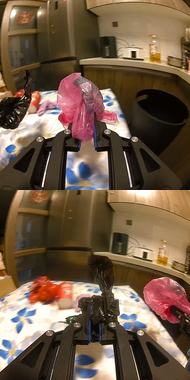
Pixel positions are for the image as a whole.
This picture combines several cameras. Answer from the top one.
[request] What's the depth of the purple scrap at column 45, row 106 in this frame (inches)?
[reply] 12.8
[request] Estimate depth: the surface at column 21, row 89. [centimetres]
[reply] 100.8
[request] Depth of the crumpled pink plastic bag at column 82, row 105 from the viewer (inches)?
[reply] 3.7
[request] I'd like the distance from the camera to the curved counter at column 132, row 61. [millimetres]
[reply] 676
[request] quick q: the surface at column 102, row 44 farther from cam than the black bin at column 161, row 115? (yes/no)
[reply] yes
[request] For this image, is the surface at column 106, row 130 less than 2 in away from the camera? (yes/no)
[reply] no
